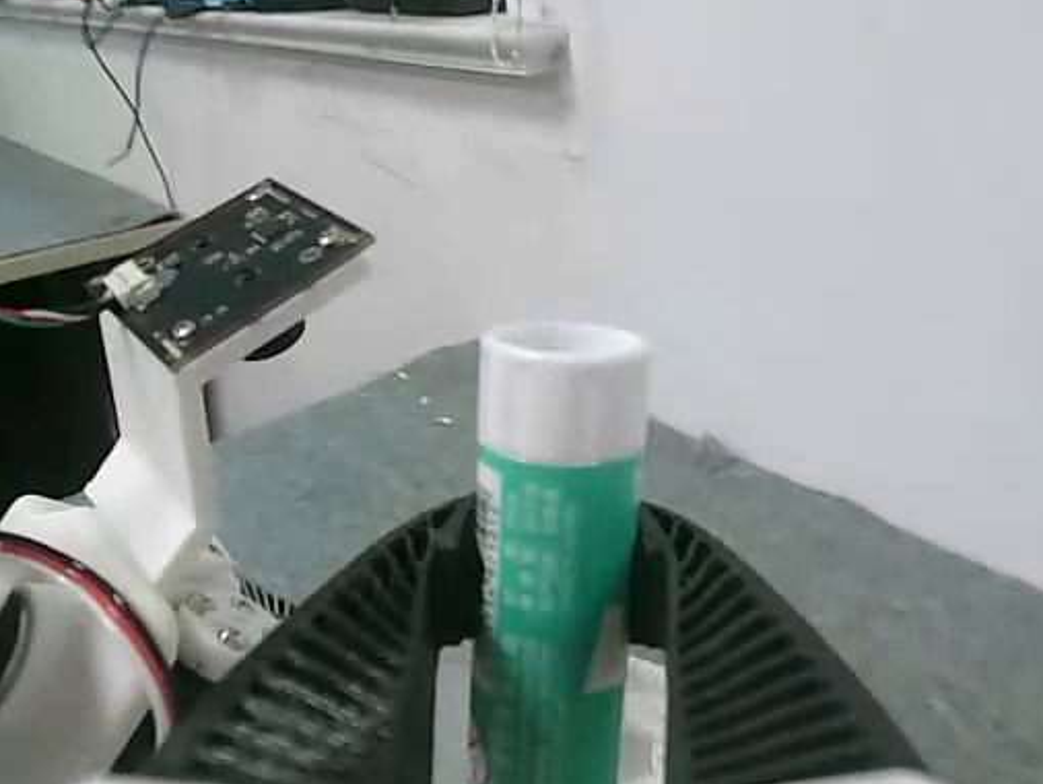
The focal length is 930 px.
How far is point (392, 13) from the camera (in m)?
0.848
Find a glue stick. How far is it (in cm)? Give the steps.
Pixel: (561, 390)
Edges: (483, 573), (628, 577)
Apparent size = sqrt((628 - 483)^2 + (577 - 573)^2) = 145 px
True size ≈ 1.8 cm
Distance from the camera = focal length * true size / apparent size = 930 * 1.8 / 145 = 11.5 cm
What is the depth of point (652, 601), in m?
0.117
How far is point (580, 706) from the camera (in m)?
0.120
